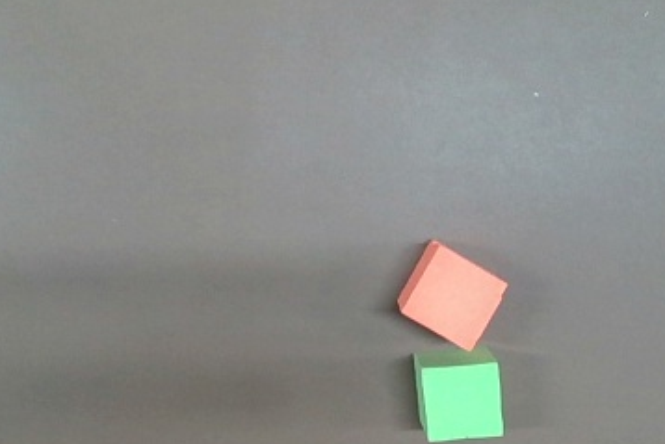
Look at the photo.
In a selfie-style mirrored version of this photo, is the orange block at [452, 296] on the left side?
yes
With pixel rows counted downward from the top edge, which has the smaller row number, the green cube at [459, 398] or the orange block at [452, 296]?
the orange block
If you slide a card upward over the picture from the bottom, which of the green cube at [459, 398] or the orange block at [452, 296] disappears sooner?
the green cube
